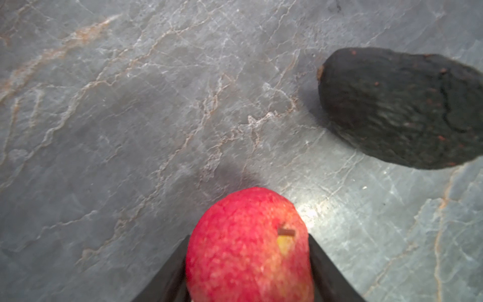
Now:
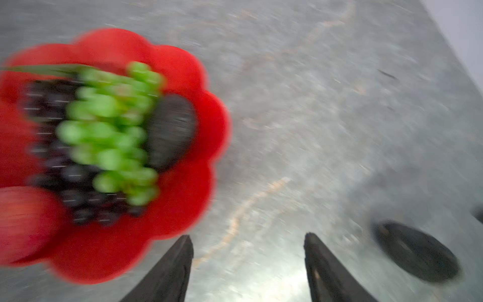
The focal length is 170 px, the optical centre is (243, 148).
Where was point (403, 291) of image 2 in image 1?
[375, 199]
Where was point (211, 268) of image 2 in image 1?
out of view
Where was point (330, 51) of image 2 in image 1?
out of view
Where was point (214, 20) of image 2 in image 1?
out of view
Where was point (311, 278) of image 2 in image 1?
on the gripper
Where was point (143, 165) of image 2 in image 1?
out of view
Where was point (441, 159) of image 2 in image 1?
out of view
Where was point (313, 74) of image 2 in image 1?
out of view
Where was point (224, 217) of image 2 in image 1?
out of view
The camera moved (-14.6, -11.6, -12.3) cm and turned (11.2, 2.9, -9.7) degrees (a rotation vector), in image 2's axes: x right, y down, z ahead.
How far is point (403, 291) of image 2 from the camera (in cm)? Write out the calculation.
Match in image 1: (375, 199)
Lens distortion: small, but non-square pixels can throw off triangulation
Estimated depth: about 23.6 cm
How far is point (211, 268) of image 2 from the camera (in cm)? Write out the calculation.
Match in image 1: out of view, so can't triangulate
Estimated depth: about 20.5 cm
